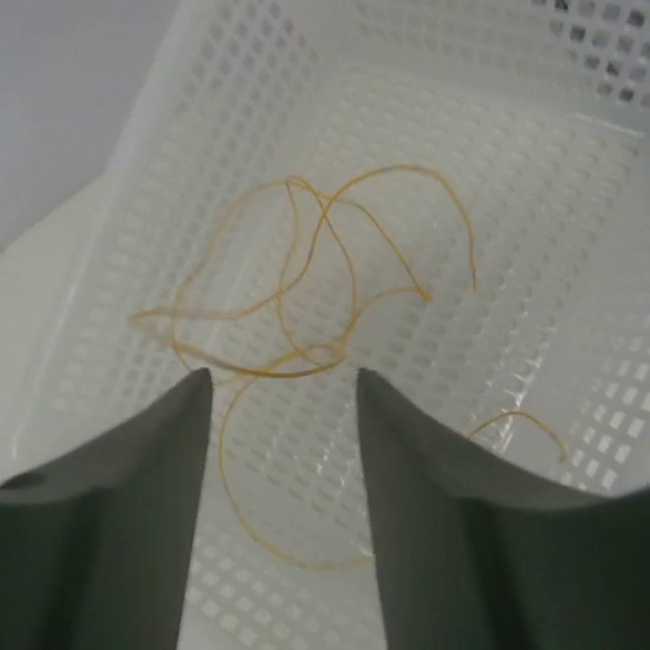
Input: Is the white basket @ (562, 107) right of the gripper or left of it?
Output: right
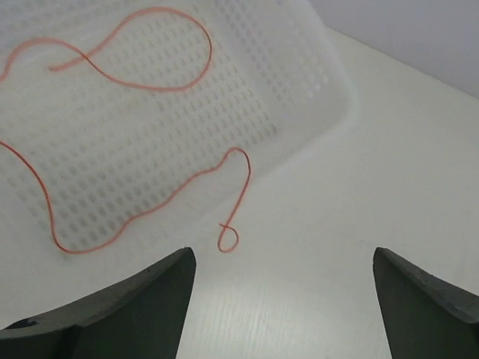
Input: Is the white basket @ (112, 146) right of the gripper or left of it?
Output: left
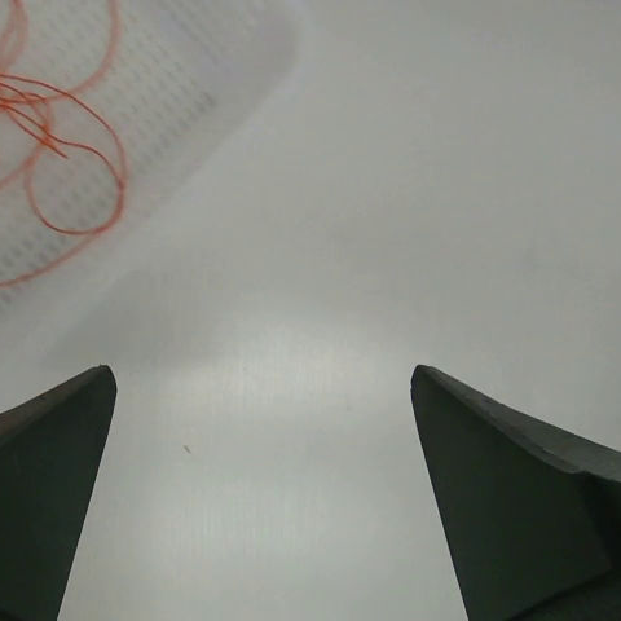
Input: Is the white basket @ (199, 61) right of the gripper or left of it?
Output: left
